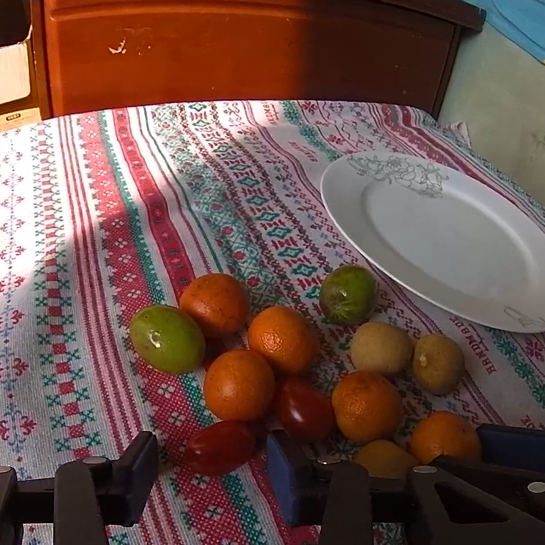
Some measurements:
The image puts the tomato at (226, 445) at a depth of 0.16m.
The maximum extent of the tomato at (226, 445) is roughly 0.03m.
The true width of the tomato at (226, 445) is 0.02m.
The estimated depth of the white plate at (429, 224) from the camera is 0.28m.
